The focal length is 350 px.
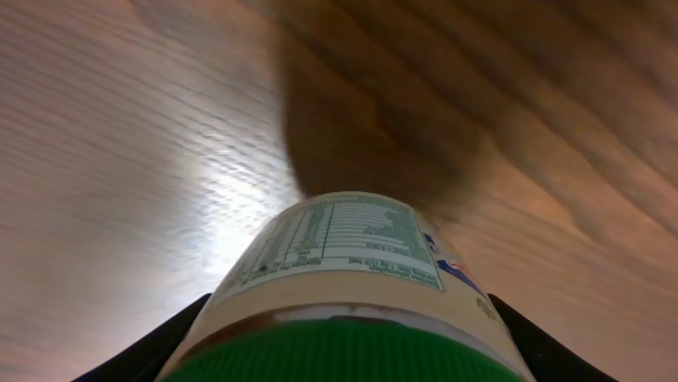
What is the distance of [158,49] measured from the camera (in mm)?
115

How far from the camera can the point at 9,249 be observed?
0.482 feet

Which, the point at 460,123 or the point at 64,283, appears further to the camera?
the point at 64,283

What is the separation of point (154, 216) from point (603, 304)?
0.693ft

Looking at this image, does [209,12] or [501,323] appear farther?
[209,12]

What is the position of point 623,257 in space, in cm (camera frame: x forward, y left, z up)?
(15.8, -12.9, -3.0)

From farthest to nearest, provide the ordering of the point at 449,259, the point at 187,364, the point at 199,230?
the point at 199,230 > the point at 449,259 > the point at 187,364

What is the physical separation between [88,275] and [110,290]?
0.011 meters

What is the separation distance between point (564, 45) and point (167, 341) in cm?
14.4

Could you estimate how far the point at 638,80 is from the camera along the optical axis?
0.123 m

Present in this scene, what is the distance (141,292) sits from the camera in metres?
0.159

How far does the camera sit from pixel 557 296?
16.7 centimetres

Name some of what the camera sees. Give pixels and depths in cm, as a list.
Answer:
- ribbed green lid (350, 358): 4.8 cm

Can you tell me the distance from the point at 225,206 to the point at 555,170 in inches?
5.19

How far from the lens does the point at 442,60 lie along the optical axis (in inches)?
4.64

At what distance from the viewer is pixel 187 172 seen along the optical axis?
134mm

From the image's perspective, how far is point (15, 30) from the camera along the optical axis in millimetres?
111

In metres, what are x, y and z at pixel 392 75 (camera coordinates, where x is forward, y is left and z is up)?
(0.120, -0.018, 0.039)
